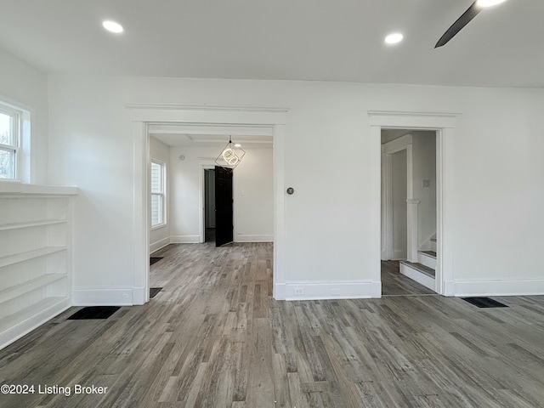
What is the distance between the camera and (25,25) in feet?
7.20

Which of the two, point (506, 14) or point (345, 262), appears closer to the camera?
point (506, 14)

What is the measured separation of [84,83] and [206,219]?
805 centimetres

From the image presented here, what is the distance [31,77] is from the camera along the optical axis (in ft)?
9.30

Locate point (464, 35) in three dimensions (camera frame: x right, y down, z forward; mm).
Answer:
(1680, -1472, 2314)

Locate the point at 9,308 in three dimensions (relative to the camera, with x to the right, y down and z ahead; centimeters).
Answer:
(-252, 100, 254)

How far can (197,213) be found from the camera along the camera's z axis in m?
7.38

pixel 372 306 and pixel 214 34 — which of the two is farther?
pixel 372 306

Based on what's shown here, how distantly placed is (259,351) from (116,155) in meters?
2.66

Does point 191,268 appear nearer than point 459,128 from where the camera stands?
No

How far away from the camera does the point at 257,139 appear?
21.1 feet

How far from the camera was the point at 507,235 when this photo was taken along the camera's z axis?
11.1 feet

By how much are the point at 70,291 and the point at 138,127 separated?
6.76 feet

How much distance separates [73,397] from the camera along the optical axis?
1658 mm

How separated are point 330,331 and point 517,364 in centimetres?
138

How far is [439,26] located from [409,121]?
4.08ft

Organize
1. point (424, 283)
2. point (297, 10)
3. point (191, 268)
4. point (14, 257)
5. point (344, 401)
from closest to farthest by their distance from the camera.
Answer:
point (344, 401) < point (297, 10) < point (14, 257) < point (424, 283) < point (191, 268)

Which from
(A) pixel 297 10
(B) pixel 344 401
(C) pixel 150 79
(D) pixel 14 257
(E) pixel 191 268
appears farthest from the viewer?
(E) pixel 191 268

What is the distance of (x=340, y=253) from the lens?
328 centimetres

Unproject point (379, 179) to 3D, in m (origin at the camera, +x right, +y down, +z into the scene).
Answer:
(1.34, -0.30, 3.31)

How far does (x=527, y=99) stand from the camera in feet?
11.1

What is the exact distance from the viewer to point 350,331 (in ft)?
8.12

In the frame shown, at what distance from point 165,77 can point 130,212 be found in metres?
1.63
